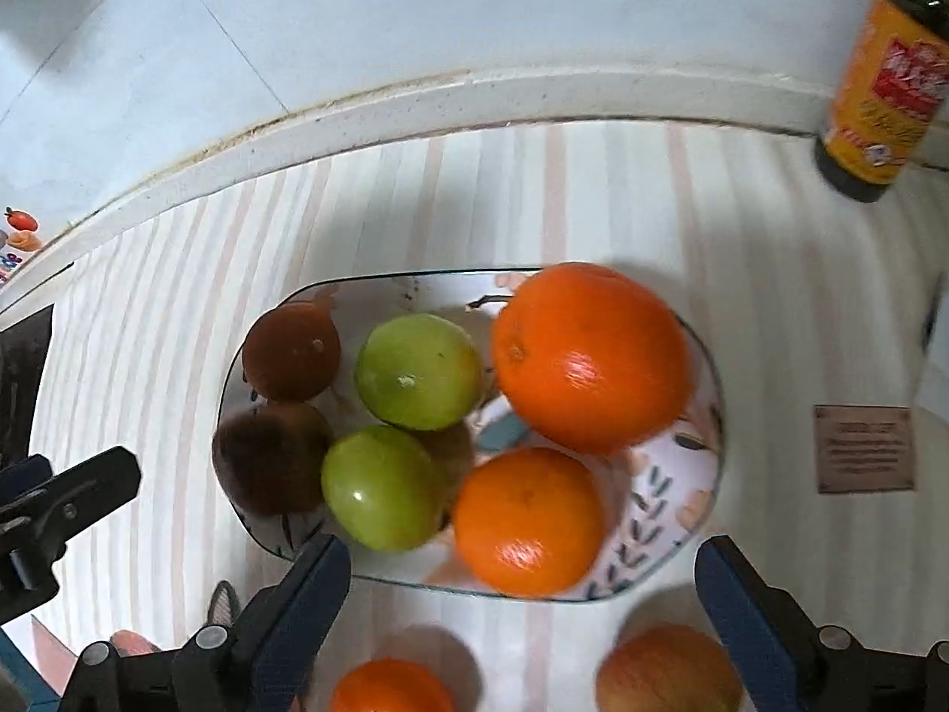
Camera distance of the smaller orange at column 529, row 522?
(A) 17.0 cm (B) 34.4 cm (C) 69.7 cm (D) 141.3 cm
Answer:
(A) 17.0 cm
Camera distance of the large orange at column 589, row 355?
(A) 8.3 cm (B) 16.2 cm
Answer:
(B) 16.2 cm
Camera distance of the reddish apple at column 668, row 695?
(A) 6.7 cm (B) 10.0 cm (C) 15.1 cm (D) 22.6 cm
Answer:
(C) 15.1 cm
